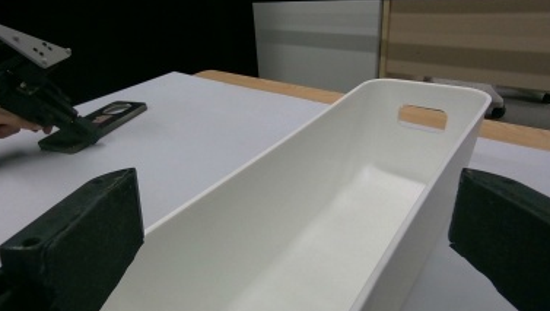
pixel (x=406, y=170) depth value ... 308 mm
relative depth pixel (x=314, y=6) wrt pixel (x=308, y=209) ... 1304 mm
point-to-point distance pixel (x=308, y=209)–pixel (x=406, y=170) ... 114 mm
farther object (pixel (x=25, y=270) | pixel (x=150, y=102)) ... pixel (x=150, y=102)
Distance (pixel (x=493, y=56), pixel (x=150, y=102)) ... 1266 mm
